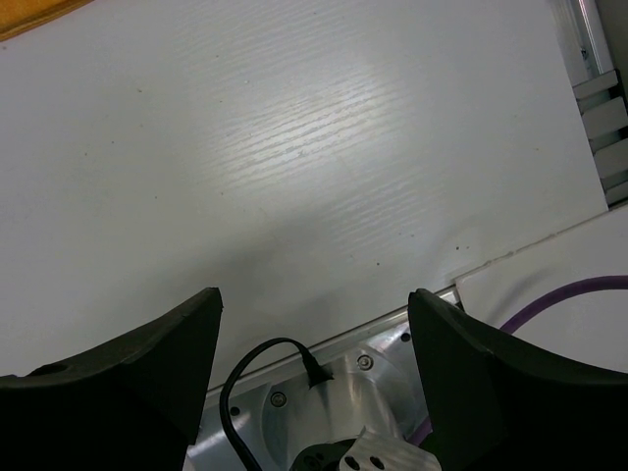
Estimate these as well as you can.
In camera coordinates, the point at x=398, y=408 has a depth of 0.229 m.
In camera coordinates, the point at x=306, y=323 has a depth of 0.252 m.
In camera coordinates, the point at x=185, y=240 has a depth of 0.240 m.
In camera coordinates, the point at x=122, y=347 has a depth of 0.088 m.
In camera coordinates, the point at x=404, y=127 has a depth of 0.242 m.
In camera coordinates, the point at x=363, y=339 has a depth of 0.249 m.
